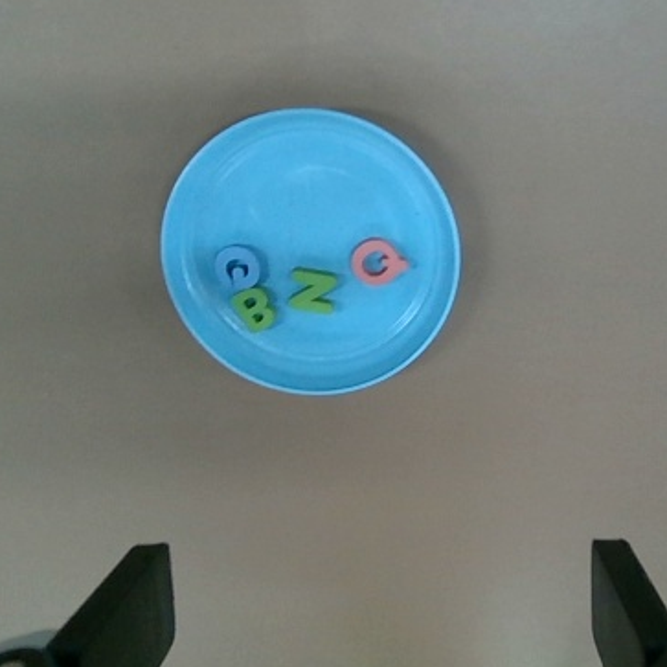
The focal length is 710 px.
<question>Judging by the image, how wide do you think the blue plate is? Spell it out.</question>
<answer>eight inches</answer>
